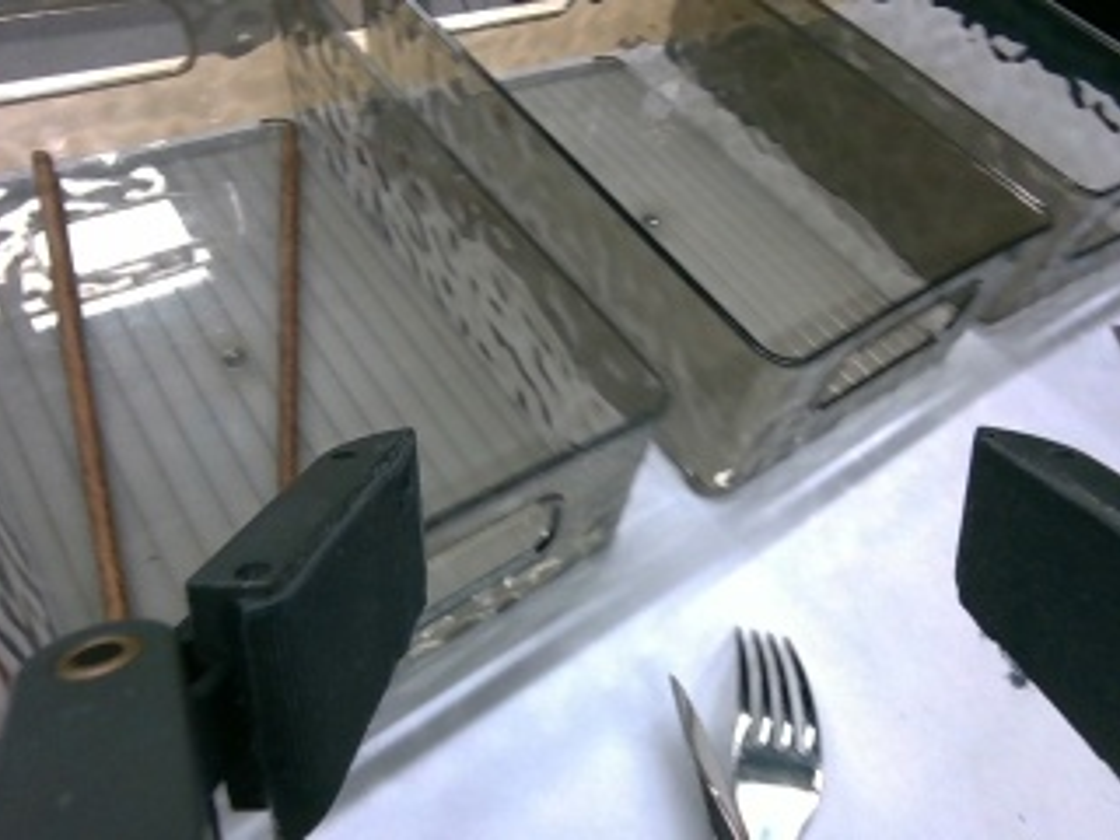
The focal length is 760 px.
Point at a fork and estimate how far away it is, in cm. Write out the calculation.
Position in the image: (775, 743)
Endpoints: (736, 735), (817, 735)
Size in the image = 817 - 736 = 81 px
Physical size ≈ 2.4 cm
Distance = focal length · physical size / size in the image = 760 · 2.4 / 81 = 22.5 cm
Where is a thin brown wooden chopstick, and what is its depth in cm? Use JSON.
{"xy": [47, 190], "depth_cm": 28.9}
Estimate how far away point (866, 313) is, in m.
0.345
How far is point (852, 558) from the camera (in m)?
0.267
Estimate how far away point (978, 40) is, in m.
0.450
